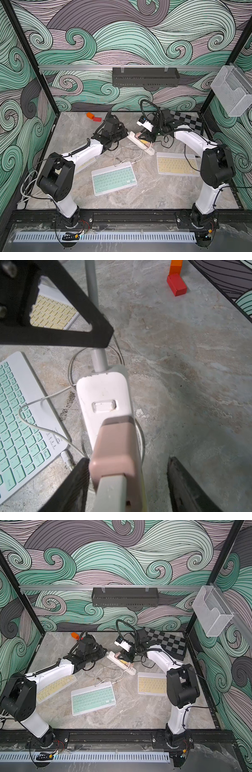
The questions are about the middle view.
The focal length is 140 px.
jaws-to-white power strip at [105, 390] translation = 1.5 cm to the left, 4.0 cm up, 2.5 cm forward
